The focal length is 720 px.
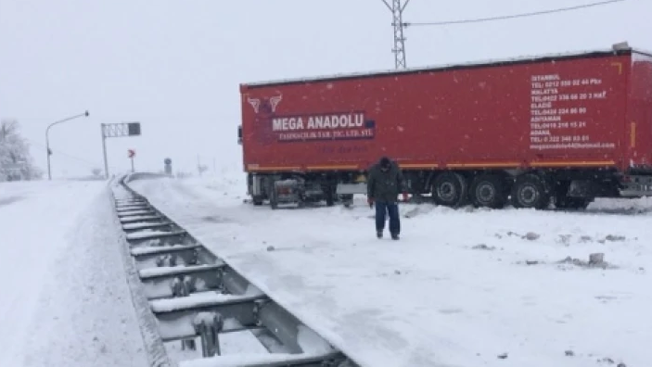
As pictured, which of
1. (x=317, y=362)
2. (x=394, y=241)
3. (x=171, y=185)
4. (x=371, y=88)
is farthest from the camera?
(x=171, y=185)

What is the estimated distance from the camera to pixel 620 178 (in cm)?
1693

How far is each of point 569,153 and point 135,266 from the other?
44.6 ft

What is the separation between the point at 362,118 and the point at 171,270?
15865 mm

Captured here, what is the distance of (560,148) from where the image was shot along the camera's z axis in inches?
691

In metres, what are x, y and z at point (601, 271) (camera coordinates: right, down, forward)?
(3.70, 1.17, 9.38)

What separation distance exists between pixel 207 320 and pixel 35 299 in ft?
18.3

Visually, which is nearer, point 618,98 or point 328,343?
point 328,343

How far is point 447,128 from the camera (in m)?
19.5

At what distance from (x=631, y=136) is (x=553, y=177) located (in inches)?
93.3

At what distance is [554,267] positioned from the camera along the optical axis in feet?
32.4

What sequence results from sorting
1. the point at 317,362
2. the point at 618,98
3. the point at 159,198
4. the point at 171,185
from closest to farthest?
the point at 317,362, the point at 618,98, the point at 159,198, the point at 171,185

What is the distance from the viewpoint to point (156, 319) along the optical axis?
4348mm

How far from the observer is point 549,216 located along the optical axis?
1655cm

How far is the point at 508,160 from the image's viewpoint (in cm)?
1849

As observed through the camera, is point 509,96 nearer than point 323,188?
Yes

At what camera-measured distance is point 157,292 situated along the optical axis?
5784 mm

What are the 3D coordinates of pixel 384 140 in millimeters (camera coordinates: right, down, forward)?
(1692, -1243, 20814)

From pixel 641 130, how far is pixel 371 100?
7.61 metres

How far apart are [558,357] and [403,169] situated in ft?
49.6

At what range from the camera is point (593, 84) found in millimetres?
16875

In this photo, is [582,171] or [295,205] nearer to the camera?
[582,171]

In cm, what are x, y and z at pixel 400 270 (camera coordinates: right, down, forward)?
(107, 125, 1036)
